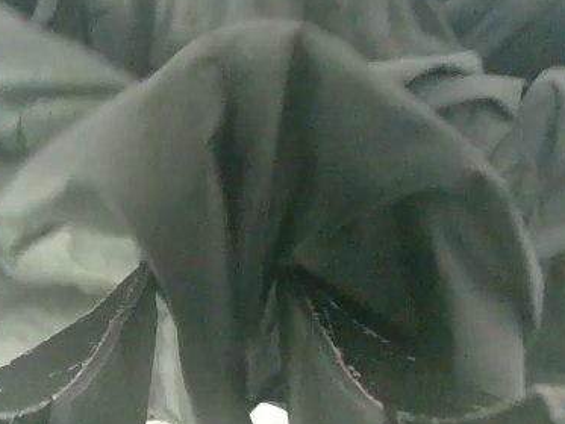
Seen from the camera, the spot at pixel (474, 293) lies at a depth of 12.3 cm.
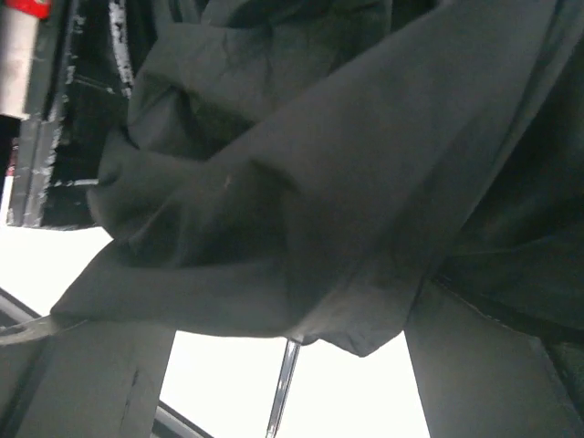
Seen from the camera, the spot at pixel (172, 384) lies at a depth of 27.4 cm.
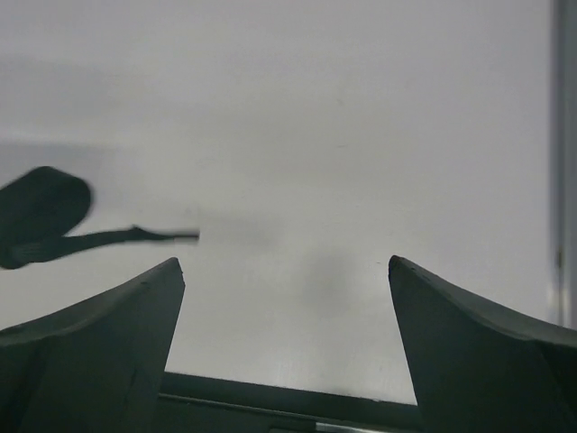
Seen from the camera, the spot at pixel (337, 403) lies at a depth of 48.4 cm.
